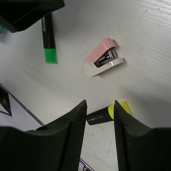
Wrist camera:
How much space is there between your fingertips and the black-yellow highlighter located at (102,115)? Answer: 11.5 cm.
